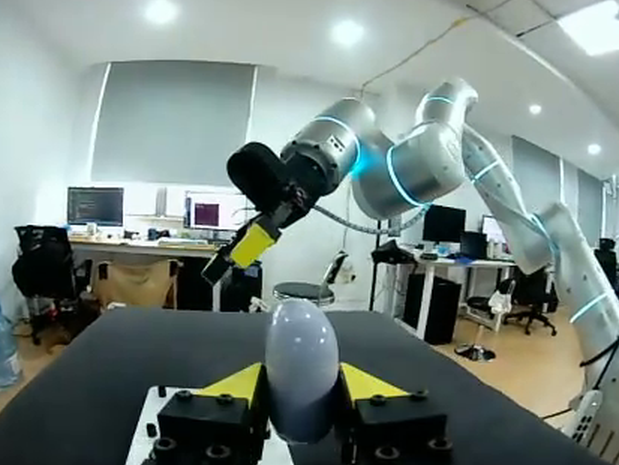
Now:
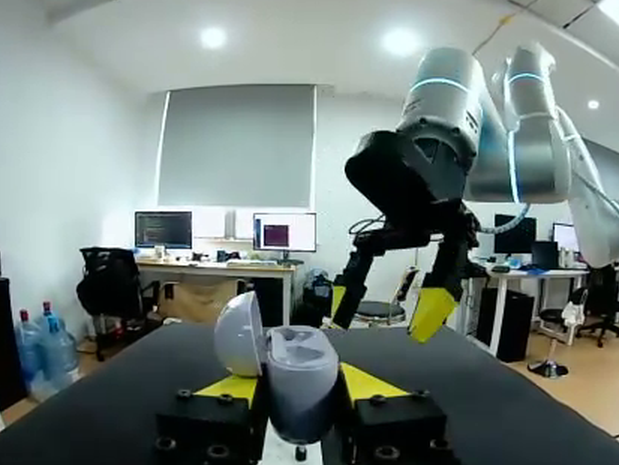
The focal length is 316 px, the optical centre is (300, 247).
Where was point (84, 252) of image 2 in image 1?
[19, 231]
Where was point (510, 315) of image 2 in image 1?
[437, 301]
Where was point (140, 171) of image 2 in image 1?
[74, 145]
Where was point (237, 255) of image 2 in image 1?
[167, 234]
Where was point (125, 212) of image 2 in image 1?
[58, 187]
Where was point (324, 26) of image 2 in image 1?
[276, 9]
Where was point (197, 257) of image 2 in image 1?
[128, 235]
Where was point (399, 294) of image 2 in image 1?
[328, 277]
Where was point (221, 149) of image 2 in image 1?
[156, 125]
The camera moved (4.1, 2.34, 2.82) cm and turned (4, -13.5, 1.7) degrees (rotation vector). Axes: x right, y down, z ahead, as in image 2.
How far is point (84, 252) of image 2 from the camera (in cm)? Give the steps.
Same point in image 1: (19, 231)
Lens distortion: too large to triangulate
Depth ≈ 181.9 cm
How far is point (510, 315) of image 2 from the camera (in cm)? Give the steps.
Same point in image 1: (437, 301)
Lens distortion: too large to triangulate
Depth ≈ 195.6 cm
